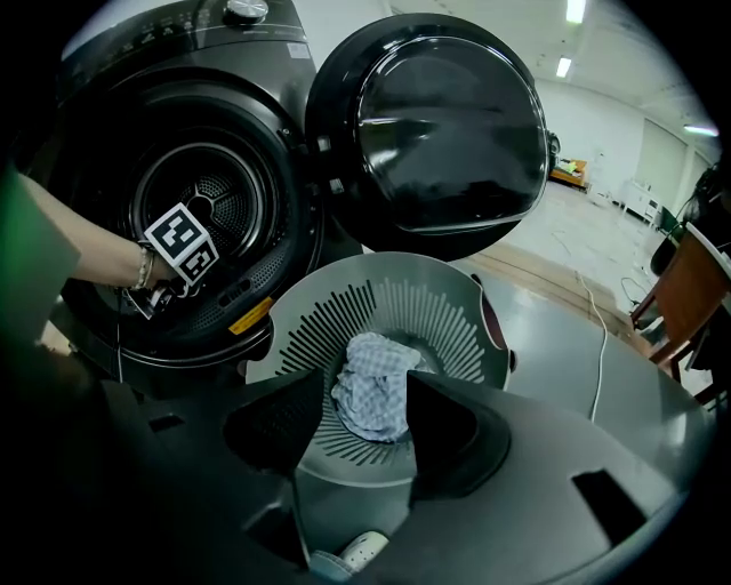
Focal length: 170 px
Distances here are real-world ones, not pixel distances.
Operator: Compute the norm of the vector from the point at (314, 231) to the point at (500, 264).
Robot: 94.2 centimetres.
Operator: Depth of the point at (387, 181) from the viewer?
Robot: 21.5 centimetres.
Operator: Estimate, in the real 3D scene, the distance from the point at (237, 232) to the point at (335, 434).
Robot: 75.1 centimetres.
